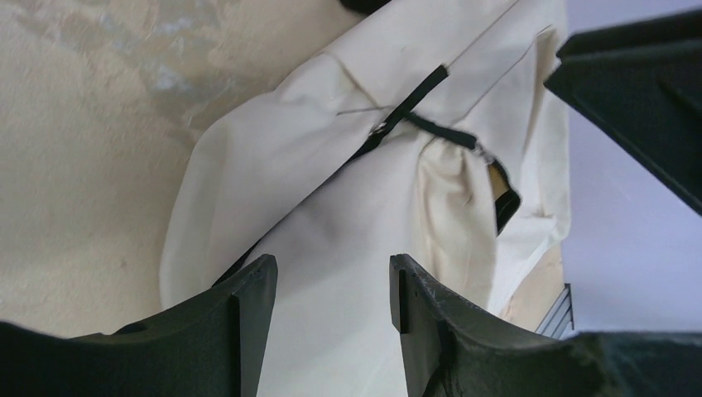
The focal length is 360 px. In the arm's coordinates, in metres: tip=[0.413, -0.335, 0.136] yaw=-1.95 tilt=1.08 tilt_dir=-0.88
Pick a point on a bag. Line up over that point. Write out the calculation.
Bag: at (337, 212)
Going straight down, the gripper lands at: (306, 257)
Offset right in the picture ~ 0.015 m
Offset up in the picture ~ 0.021 m
Picture right, in the arm's axes = (cos(yaw), sin(yaw)) = (cos(-1.95), sin(-1.95)) = (-0.370, -0.929)
Picture up, in the arm's axes = (-sin(yaw), cos(yaw)) = (0.929, -0.370)
Move = offset right * picture right + offset up * picture up = 0.015 * (-0.370, -0.929) + 0.021 * (0.929, -0.370) = (0.014, -0.022) m
Goal = tip + move = (0.413, -0.335) + (0.014, -0.022) = (0.427, -0.357) m
Length of the move = sqrt(0.014**2 + (-0.022)**2) = 0.026 m
Lined up to begin with (within 0.02 m)? 0.026 >= 0.02, so no
